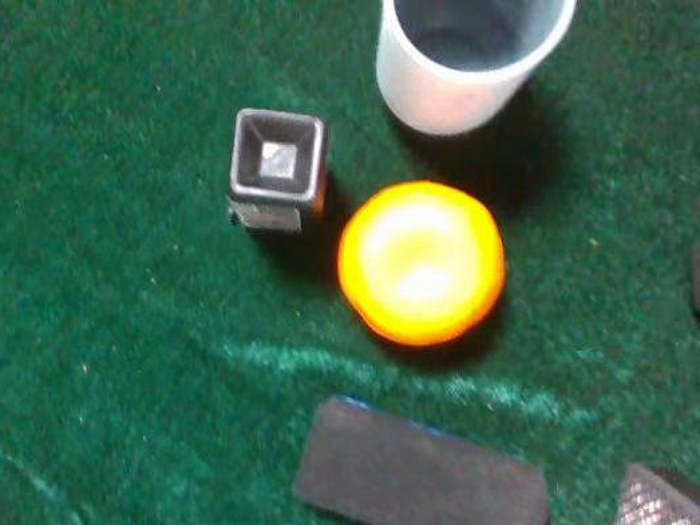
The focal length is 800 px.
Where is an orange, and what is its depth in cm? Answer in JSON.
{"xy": [422, 271], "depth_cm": 35.5}
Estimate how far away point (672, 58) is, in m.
0.41
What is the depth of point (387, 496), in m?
0.39
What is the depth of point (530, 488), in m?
0.39
